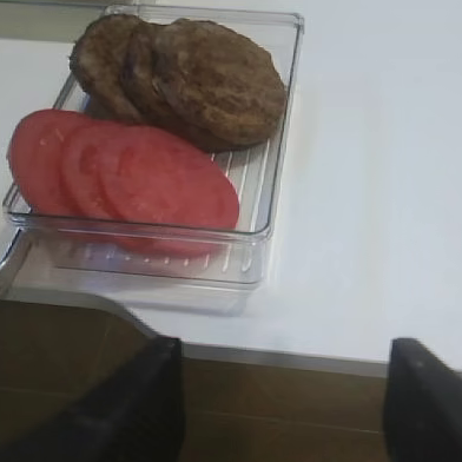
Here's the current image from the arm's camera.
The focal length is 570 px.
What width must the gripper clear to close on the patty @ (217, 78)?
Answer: About 87 millimetres.
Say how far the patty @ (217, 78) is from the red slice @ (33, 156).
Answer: About 124 millimetres.
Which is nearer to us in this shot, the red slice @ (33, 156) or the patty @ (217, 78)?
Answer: The red slice.
